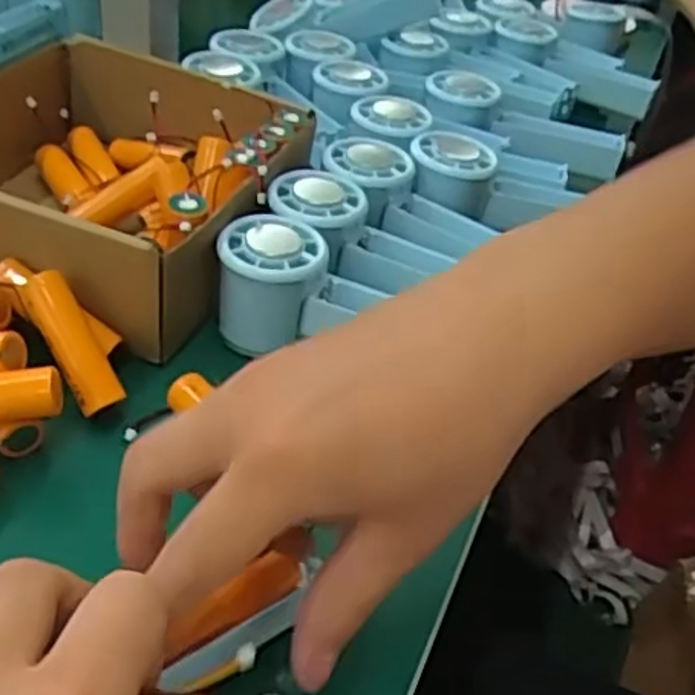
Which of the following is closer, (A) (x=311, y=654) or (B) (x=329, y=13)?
(A) (x=311, y=654)

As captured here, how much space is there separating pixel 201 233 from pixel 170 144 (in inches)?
5.51

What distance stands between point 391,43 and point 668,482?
100.4 centimetres

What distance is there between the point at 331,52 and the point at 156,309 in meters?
0.333

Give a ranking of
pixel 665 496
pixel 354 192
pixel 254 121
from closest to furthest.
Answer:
pixel 354 192 < pixel 254 121 < pixel 665 496

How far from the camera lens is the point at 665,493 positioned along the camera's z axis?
56.73 inches

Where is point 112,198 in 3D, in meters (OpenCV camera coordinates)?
(-0.142, -0.090, 0.507)

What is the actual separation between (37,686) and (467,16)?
722mm

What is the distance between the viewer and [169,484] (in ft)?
0.912

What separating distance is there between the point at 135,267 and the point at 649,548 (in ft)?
4.242

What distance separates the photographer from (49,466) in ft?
1.253

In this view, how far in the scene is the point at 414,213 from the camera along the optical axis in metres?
0.521

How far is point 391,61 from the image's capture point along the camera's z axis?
0.686 metres

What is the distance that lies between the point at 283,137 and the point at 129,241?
15.3 centimetres

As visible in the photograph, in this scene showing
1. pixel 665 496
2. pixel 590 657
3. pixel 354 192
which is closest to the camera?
pixel 354 192

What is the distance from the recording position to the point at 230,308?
0.441 m

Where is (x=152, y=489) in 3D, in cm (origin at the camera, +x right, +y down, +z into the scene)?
(-6.5, 4.7, 28.0)

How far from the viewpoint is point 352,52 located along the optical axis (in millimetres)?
662

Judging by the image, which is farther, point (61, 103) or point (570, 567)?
point (570, 567)

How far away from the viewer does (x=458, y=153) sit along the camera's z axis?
55.1 centimetres

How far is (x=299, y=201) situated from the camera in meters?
0.474

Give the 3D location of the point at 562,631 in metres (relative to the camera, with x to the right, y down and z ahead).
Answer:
(0.323, 0.429, 1.317)
